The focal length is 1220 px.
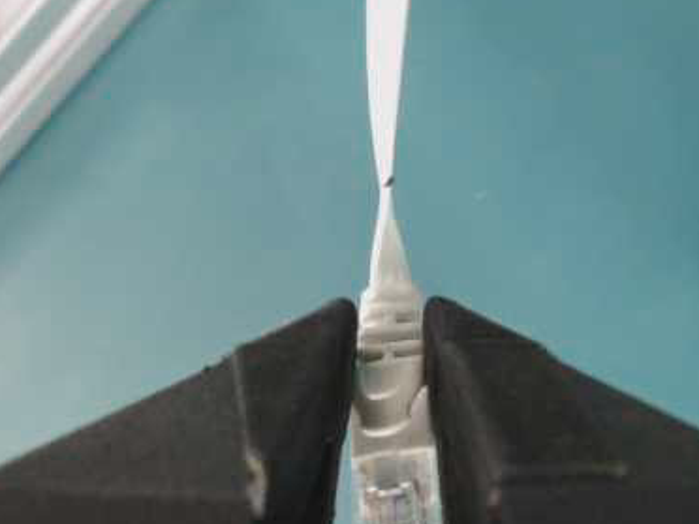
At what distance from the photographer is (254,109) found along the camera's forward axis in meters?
0.26

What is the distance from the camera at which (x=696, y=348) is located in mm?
224

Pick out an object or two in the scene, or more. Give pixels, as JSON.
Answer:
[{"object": "cord", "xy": [395, 17]}]

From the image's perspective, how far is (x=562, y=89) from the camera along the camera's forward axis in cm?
23.6

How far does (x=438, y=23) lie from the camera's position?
245 millimetres

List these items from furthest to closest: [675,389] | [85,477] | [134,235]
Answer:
[134,235] > [675,389] > [85,477]

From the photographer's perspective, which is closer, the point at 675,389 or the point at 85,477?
the point at 85,477

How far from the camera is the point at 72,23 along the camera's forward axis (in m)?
0.26

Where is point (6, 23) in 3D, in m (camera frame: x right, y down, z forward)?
(-0.068, -0.047, 0.246)

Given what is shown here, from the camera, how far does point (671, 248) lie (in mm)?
227

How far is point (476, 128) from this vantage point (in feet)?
0.79

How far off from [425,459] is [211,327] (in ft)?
0.34

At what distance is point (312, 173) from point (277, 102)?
0.02 meters

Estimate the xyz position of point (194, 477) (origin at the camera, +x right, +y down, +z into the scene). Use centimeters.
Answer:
(-1.1, 1.5, 8.7)

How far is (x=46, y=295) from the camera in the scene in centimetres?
26.6

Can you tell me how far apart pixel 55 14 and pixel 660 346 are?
0.14 metres

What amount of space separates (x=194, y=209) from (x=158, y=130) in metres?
0.02

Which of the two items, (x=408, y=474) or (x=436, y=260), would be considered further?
(x=436, y=260)
